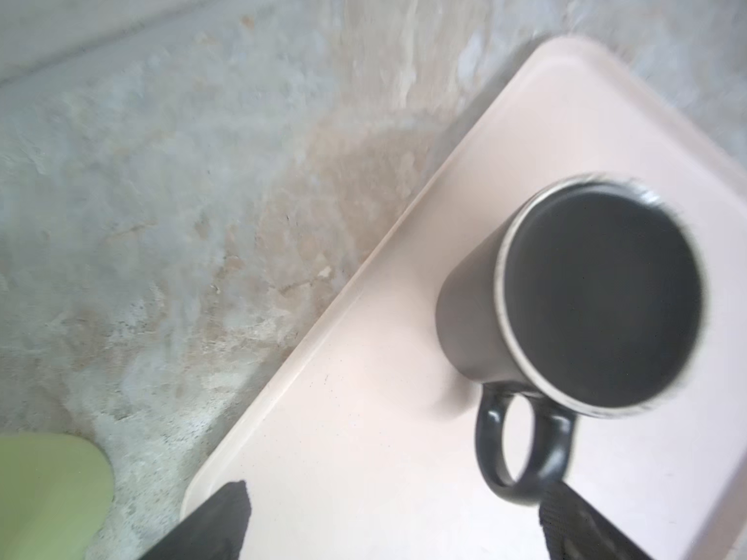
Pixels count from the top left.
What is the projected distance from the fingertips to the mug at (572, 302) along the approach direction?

It's 0.040 m.

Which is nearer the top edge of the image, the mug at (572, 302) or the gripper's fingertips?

The mug at (572, 302) is closer to the top edge than the gripper's fingertips.

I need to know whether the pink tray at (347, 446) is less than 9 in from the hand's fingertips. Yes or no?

yes

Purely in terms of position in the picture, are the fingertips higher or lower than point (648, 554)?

The fingertips are higher in the picture.

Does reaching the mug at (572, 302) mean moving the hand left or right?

right

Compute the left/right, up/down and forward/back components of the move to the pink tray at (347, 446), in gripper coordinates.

It's 0.026 m left, 0.067 m down and 0.080 m forward in the gripper's frame.

